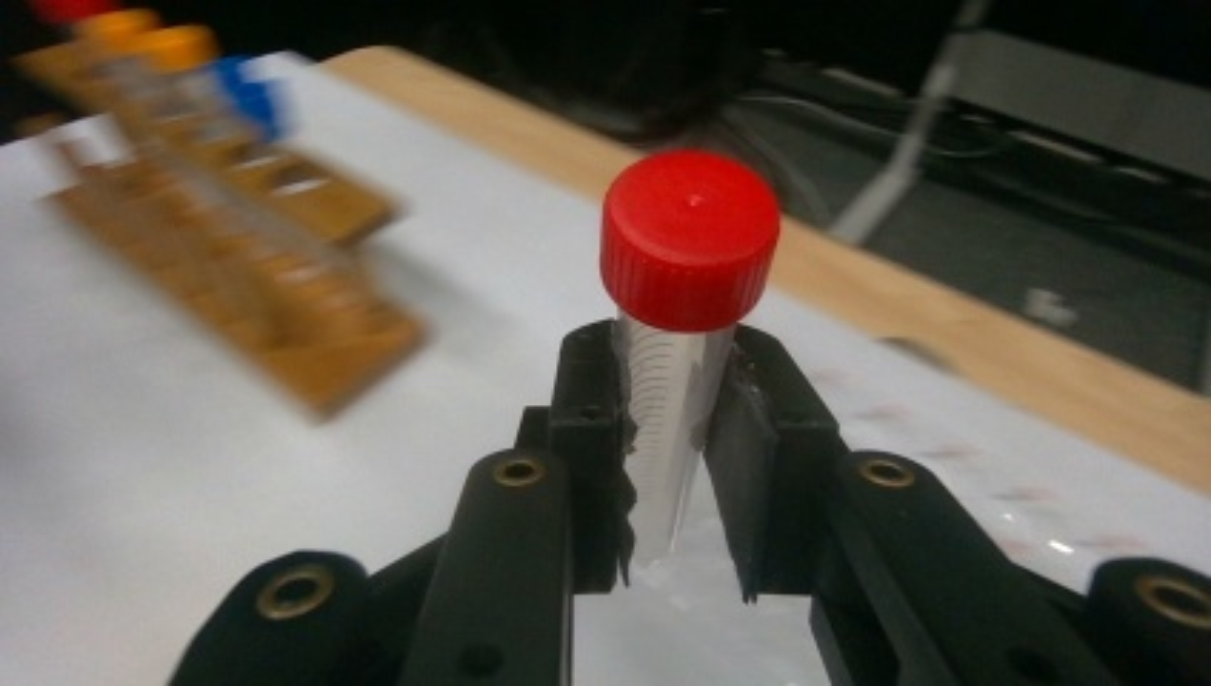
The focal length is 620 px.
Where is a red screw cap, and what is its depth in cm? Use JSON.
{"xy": [692, 215], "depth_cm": 5.9}
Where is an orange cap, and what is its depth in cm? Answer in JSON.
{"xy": [178, 50], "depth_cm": 25.3}
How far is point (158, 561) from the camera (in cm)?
23.4
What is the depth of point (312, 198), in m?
0.252
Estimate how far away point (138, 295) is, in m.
0.327
